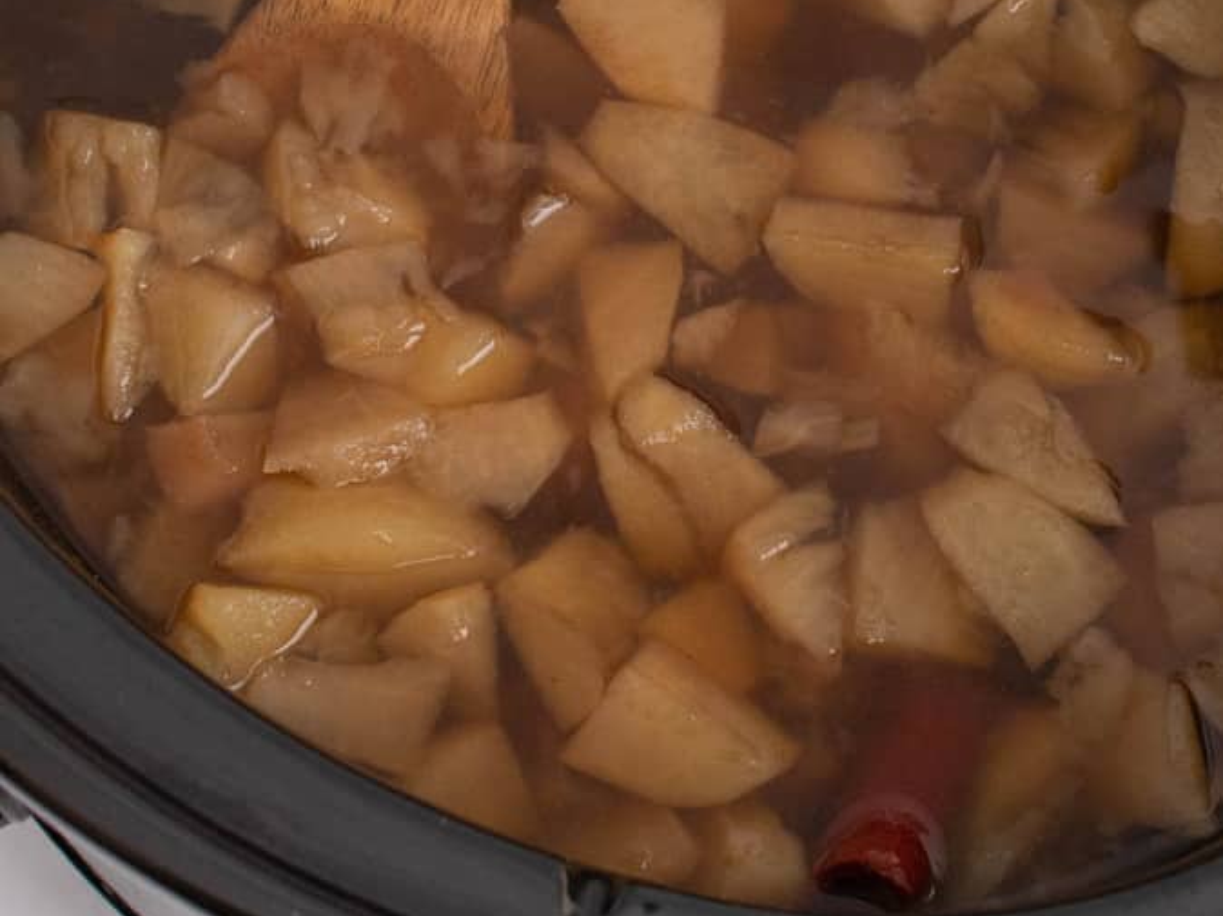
The red cinnamon stick less wide than 1.2 inches? (yes/no)
=> yes
